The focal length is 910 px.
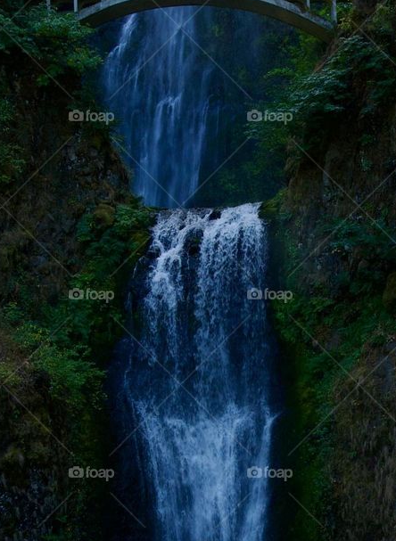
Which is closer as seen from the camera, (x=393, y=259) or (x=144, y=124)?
(x=393, y=259)

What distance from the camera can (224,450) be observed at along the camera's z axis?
17.2 metres

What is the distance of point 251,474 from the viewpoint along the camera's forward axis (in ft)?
55.2

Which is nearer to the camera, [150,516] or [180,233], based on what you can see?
[150,516]

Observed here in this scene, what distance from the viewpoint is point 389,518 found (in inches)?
595

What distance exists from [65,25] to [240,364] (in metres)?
8.60

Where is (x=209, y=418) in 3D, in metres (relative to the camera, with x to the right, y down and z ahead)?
(0.22, 2.85, 17.64)

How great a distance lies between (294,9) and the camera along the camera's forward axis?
22.8m

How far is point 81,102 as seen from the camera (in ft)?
69.2

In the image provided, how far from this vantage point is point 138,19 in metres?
31.5

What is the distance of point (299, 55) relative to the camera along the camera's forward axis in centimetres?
2630

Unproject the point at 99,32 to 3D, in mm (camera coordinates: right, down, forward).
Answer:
(-3429, -8306, 31645)

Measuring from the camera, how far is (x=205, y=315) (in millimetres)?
18896

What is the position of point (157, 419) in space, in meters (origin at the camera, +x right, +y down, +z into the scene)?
(-0.77, 2.86, 17.62)

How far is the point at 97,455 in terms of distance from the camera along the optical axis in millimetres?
17019

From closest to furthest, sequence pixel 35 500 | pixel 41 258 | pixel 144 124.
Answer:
pixel 35 500 < pixel 41 258 < pixel 144 124

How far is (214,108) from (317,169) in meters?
11.3

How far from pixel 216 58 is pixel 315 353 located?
1612cm

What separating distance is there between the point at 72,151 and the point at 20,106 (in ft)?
5.05

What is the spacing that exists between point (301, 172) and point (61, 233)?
5475 mm

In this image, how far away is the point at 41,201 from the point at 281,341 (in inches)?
242

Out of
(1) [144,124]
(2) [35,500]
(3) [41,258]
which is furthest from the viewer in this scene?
(1) [144,124]
